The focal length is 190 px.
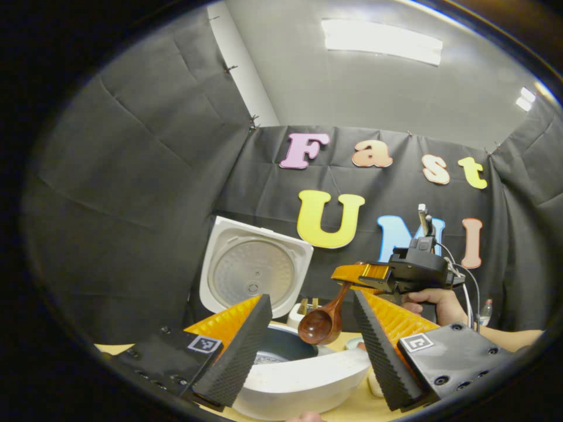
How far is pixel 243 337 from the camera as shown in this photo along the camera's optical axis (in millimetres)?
81

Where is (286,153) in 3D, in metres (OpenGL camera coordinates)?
(0.023, 0.417, -1.158)

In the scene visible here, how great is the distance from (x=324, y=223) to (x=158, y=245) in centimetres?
82.1

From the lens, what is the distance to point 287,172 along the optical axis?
1.097 m

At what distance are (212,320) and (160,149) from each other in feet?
2.821

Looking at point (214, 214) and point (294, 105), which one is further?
point (294, 105)

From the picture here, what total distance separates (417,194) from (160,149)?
1.297 meters

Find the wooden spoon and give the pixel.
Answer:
(322, 322)

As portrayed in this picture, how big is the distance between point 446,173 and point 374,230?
2.143 ft

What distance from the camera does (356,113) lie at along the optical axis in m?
2.027

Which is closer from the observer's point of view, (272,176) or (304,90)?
(272,176)

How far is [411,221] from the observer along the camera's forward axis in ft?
2.549

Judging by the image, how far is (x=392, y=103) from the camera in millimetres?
1638

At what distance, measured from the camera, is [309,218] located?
93.4 centimetres

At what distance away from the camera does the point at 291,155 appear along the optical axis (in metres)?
1.155

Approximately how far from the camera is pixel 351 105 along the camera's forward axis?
1.928 metres

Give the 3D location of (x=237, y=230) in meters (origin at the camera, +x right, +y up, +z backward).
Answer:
(-0.088, -0.042, -0.364)
